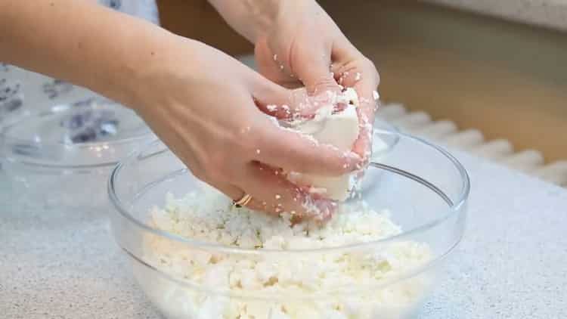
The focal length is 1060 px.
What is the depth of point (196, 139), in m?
0.699
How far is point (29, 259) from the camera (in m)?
0.872
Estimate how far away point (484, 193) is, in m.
0.986
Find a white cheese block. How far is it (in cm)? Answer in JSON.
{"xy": [335, 137], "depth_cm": 73.6}
